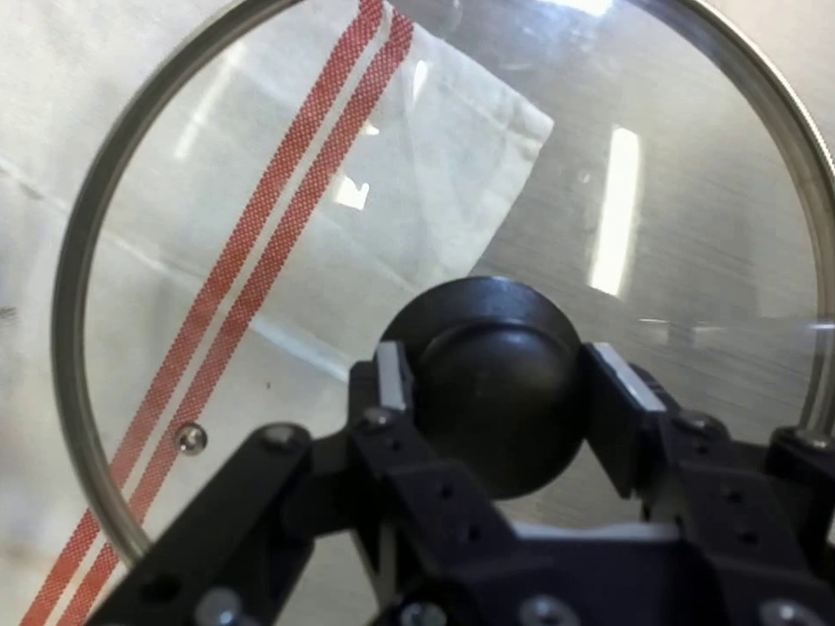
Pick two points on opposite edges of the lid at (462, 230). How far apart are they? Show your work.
Actual size ≈ 24.0 cm
Edges: (54, 305), (831, 164)
Size in pixels = sqrt((831 - 54)^2 + (305 - 164)^2) = 790 px
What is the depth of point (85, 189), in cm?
19.2
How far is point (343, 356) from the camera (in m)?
0.27
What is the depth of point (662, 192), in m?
0.27
